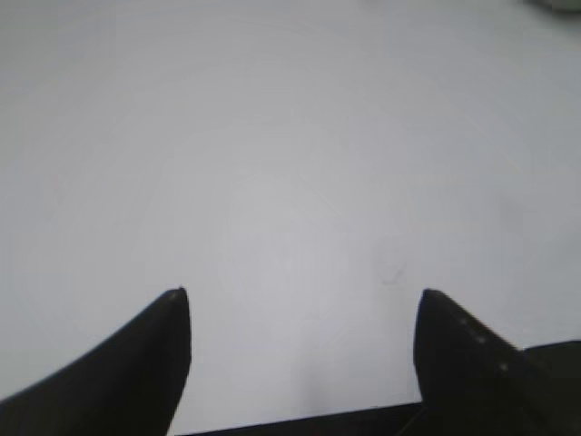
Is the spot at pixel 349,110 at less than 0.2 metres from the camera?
No
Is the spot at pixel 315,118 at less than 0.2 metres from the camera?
No
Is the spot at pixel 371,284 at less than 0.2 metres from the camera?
No
